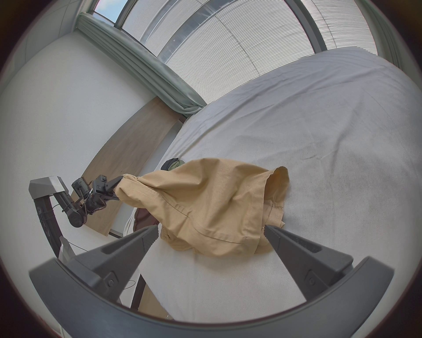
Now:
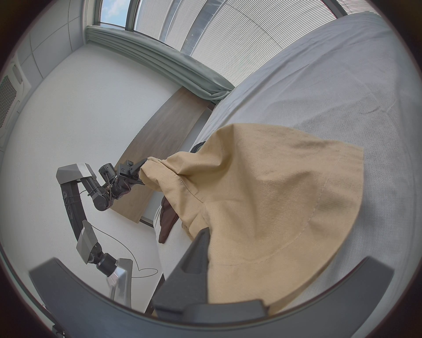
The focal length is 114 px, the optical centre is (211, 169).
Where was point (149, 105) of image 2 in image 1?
[122, 111]
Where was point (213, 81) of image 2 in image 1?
[187, 95]
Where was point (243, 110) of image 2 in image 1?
[214, 135]
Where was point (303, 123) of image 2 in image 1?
[259, 160]
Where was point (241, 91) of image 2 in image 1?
[212, 112]
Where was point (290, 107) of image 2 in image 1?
[251, 144]
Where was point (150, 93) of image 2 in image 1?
[124, 99]
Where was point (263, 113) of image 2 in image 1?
[231, 143]
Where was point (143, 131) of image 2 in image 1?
[113, 139]
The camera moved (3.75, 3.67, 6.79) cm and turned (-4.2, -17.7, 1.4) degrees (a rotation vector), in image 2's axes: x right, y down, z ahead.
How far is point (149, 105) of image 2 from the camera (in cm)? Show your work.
Match in image 1: (122, 111)
Lens distortion: too large to triangulate
Depth by eye ~ 99.2 cm
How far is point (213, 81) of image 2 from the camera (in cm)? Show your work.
Match in image 1: (187, 95)
Lens distortion: too large to triangulate
Depth by eye ~ 100.4 cm
